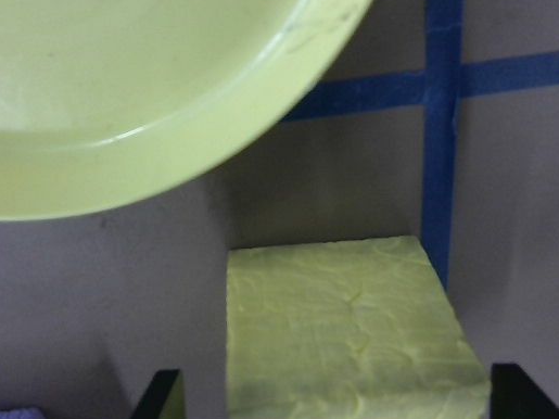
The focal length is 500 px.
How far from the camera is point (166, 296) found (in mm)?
171

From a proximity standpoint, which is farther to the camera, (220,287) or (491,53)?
(220,287)

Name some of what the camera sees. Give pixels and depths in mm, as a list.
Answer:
- yellow block (348, 354): 124 mm
- yellow plate (141, 72): 127 mm

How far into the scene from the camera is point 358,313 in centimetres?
13.6

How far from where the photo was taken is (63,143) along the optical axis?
13.2 centimetres

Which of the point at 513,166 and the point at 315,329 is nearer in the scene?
the point at 315,329

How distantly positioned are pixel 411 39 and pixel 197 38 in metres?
0.057

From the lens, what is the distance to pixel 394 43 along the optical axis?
0.133 meters

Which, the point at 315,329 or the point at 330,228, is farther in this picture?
the point at 330,228

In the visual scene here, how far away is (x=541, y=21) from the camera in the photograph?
133 mm

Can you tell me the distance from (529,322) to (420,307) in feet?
0.272

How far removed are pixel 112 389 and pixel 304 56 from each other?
14.3cm

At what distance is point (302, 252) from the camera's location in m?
0.159

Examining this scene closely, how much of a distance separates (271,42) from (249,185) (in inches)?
1.81

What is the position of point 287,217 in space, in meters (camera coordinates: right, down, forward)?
(0.002, 0.003, 0.159)

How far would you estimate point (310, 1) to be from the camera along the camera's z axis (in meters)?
0.115

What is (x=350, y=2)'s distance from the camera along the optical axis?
0.111m

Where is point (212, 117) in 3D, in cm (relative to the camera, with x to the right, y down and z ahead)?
(-1.7, -2.3, 12.7)
